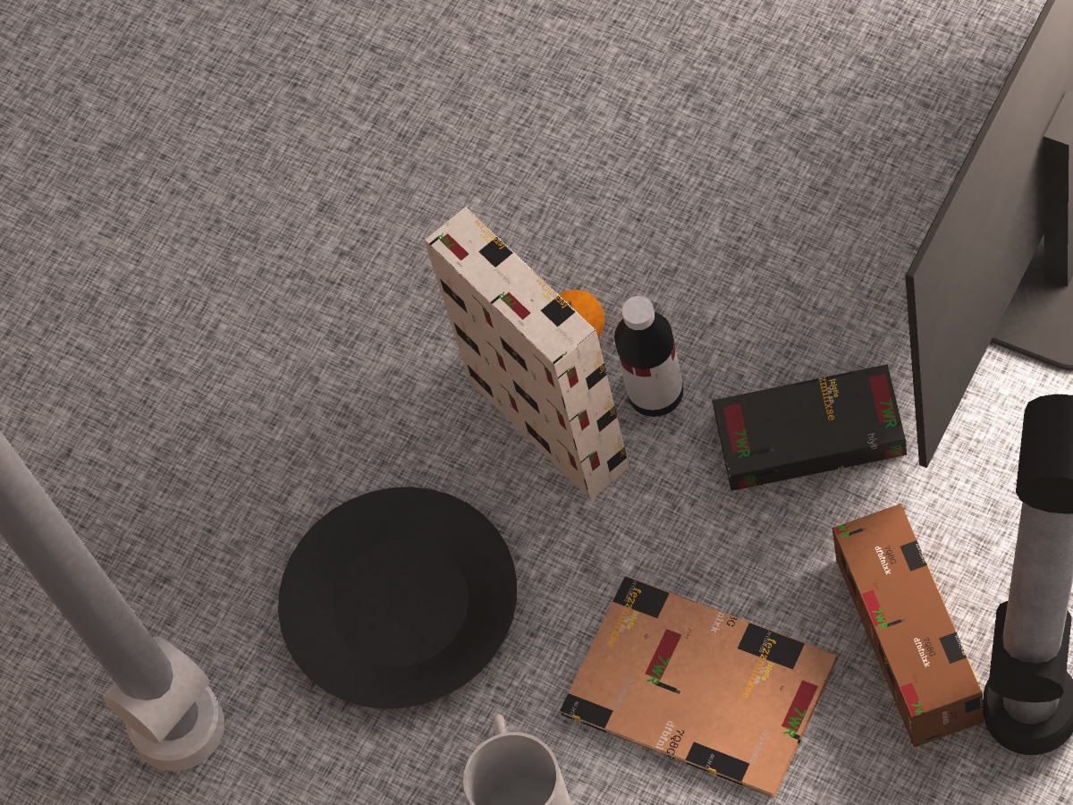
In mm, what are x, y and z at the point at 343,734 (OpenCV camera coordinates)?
(-184, 318, 3331)

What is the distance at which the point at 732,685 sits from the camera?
329.0 centimetres

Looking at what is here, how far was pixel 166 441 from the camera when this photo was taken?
3.502 meters

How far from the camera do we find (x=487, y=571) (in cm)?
337.6

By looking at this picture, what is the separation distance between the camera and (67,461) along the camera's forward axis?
3.506m

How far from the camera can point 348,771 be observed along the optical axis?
3.313m

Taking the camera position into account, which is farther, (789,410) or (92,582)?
(789,410)

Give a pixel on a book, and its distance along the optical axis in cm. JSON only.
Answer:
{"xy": [699, 686], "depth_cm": 329.4}

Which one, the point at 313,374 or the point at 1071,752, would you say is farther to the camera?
the point at 313,374

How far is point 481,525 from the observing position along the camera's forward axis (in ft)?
11.133

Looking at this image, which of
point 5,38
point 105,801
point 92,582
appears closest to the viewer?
point 92,582

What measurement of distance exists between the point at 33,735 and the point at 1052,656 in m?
0.993

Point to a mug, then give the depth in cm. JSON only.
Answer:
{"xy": [513, 771], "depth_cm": 326.6}

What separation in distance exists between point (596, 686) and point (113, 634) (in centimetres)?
47.4

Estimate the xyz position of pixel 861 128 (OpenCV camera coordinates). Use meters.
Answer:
(0.333, -0.281, 3.563)

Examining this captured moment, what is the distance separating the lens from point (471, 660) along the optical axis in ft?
10.932

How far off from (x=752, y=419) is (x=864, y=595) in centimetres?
23.8

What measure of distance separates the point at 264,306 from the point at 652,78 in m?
0.470

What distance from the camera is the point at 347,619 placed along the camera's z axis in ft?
11.094
